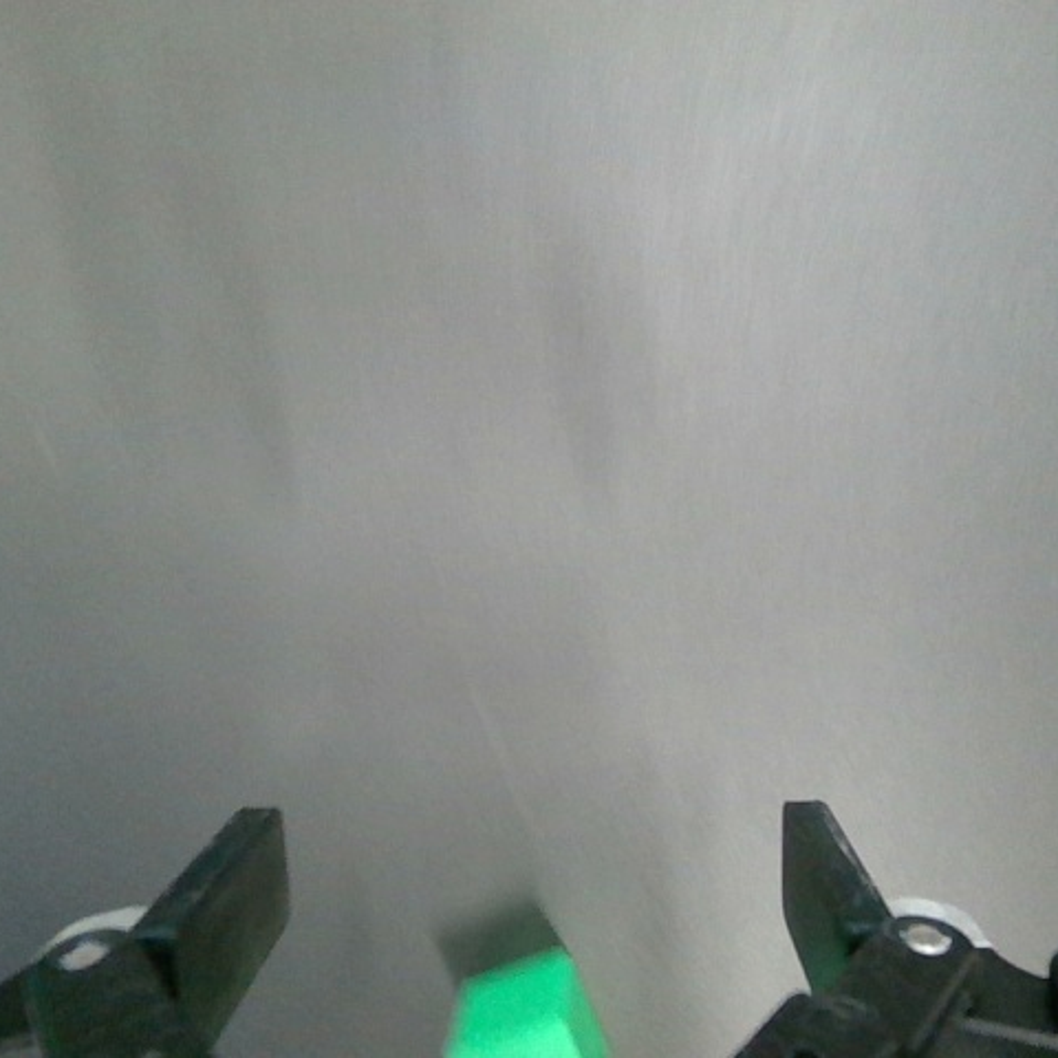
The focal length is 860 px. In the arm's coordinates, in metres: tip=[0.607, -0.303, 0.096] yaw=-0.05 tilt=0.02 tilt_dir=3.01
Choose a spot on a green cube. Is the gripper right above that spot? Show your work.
Green cube: pixel (527, 1008)
Spot straight below the gripper: (563, 712)
Offset right in the image ≈ -0.012 m
Offset up in the image ≈ -0.085 m
Image right, in the arm's axes = (cos(yaw), sin(yaw)) = (cos(-0.05), sin(-0.05)) = (0.999, -0.050)
Image up, in the arm's axes = (-sin(yaw), cos(yaw)) = (0.050, 0.999)
Move = offset right × image right + offset up × image up = -0.012 × (0.999, -0.050) + (-0.085) × (0.050, 0.999) = (-0.016, -0.084) m
New position = tip + move = (0.607, -0.303) + (-0.016, -0.084) = (0.591, -0.387) m
Distance to move = √((-0.016)² + (-0.084)²) = 0.086 m
Lined up (within 0.02 m)? 0.086 ≥ 0.02, so no
